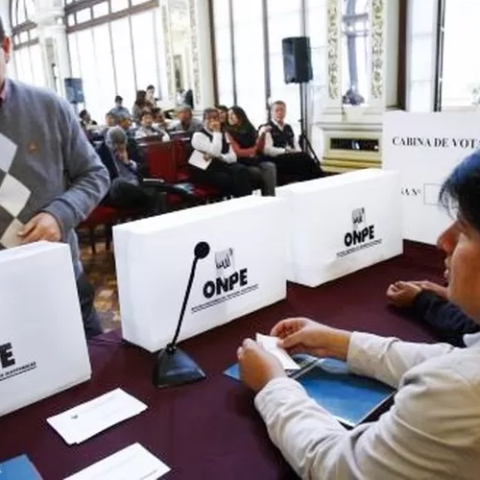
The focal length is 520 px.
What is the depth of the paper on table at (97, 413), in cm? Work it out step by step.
Edge pixels: (57, 433), (137, 398)
Physical size parallel to the image plane ≈ 14.1 cm
Size in the image = √((137 - 57)² + (433 - 398)²) = 87 px
Depth = focal length · physical size / size in the image = 520 · 14.1 / 87 = 84.3 cm
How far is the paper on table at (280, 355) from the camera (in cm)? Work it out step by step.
Edge pixels: (257, 333), (297, 370)
Physical size parallel to the image plane ≈ 10.4 cm
Size in the image = √((297 - 257)² + (370 - 333)²) = 54 px
Depth = focal length · physical size / size in the image = 520 · 10.4 / 54 = 100.1 cm
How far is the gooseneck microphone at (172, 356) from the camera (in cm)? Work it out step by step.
Edge pixels: (197, 243), (192, 383)
Physical size parallel to the image plane ≈ 25.3 cm
Size in the image = √((197 - 192)² + (383 - 243)²) = 140 px
Depth = focal length · physical size / size in the image = 520 · 25.3 / 140 = 94.0 cm
